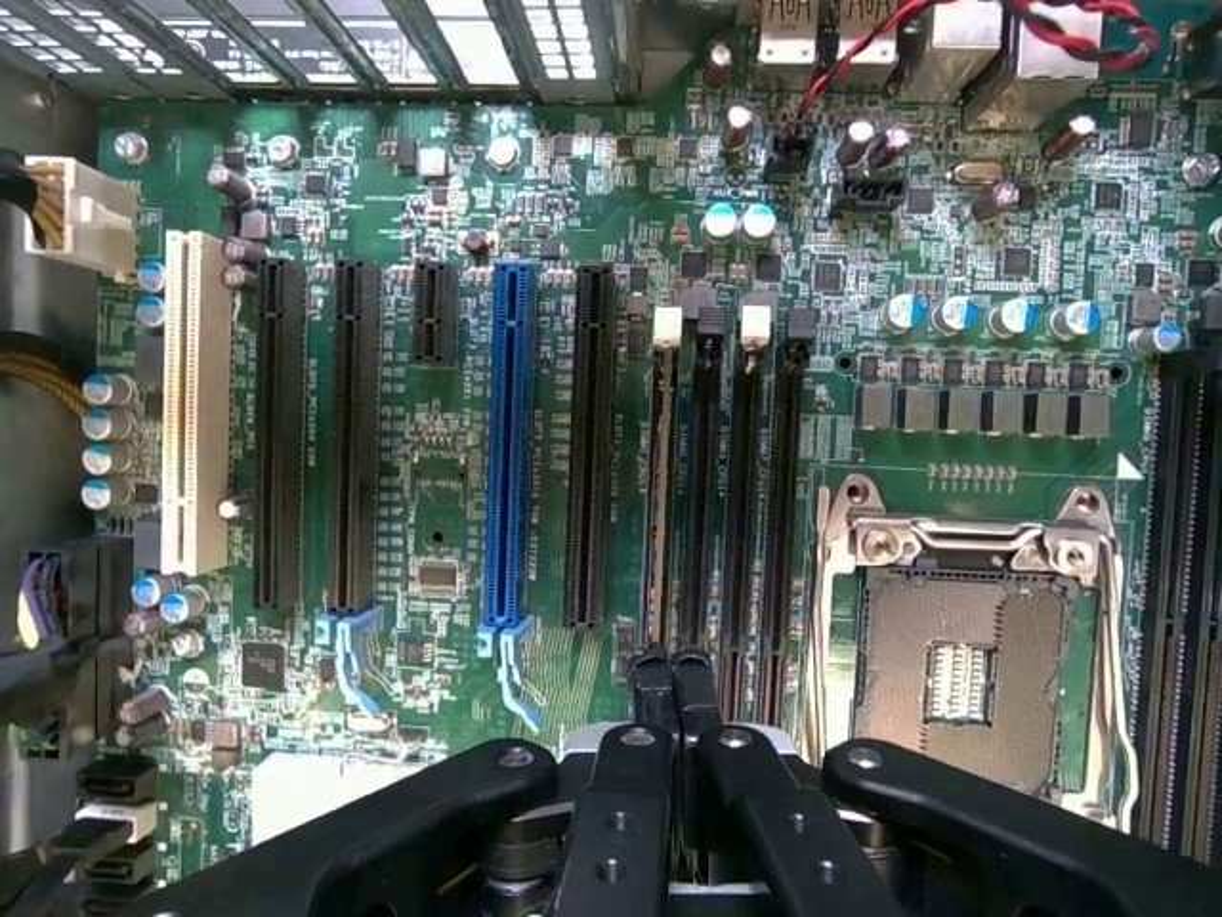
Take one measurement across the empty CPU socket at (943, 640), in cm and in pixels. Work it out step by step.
Real span ~ 7.1 cm
Edges: (824, 634), (1121, 649)
Span in the image = sqrt((1121 - 824)**2 + (649 - 634)**2) = 297 px
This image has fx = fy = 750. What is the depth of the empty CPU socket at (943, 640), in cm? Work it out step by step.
Distance from the camera = focal length * real span / span in the image = 750 * 7.1 / 297 = 17.9 cm
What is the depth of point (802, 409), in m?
0.189
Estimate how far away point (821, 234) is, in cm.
18.7
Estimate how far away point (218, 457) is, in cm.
19.4
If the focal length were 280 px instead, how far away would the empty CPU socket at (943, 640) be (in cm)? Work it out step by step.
Distance from the camera = focal length * real span / span in the image = 280 * 7.1 / 297 = 6.7 cm
